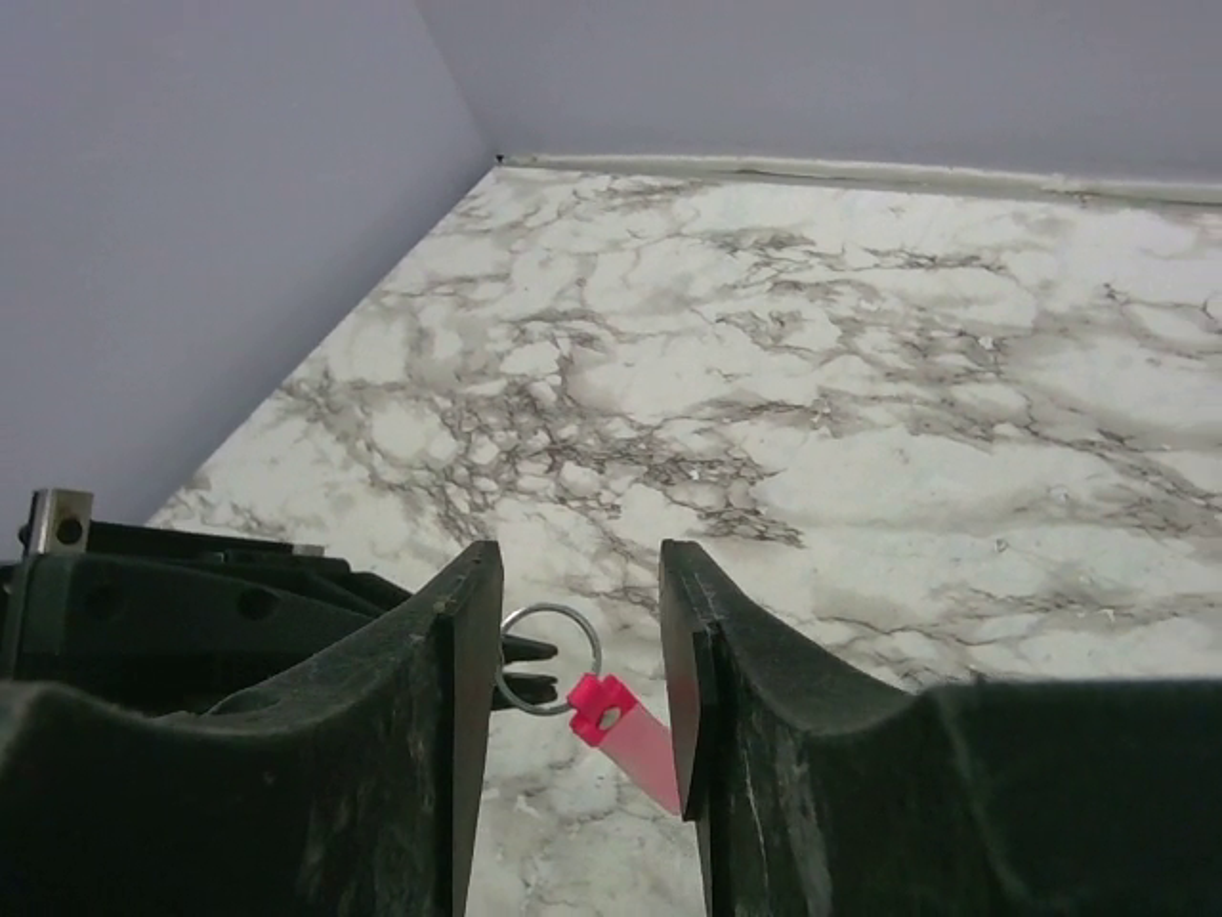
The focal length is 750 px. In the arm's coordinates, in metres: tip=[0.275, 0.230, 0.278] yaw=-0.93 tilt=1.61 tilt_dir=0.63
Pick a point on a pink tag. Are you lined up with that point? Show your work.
Pink tag: at (613, 721)
Going straight down, the gripper lands at: (789, 872)
Offset right in the picture ≈ -0.019 m
Offset up in the picture ≈ 0.001 m
Picture right, in the arm's axes = (cos(yaw), sin(yaw)) = (cos(-0.93), sin(-0.93)) = (0.598, -0.802)
Picture up, in the arm's axes = (-sin(yaw), cos(yaw)) = (0.802, 0.598)
Move = offset right × picture right + offset up × picture up = -0.019 × (0.598, -0.802) + 0.001 × (0.802, 0.598) = (-0.011, 0.016) m
Goal = tip + move = (0.275, 0.230) + (-0.011, 0.016) = (0.264, 0.246) m
Distance to move = √((-0.011)² + 0.016²) = 0.019 m
Lined up (within 0.02 m)? 0.019 < 0.02, so yes
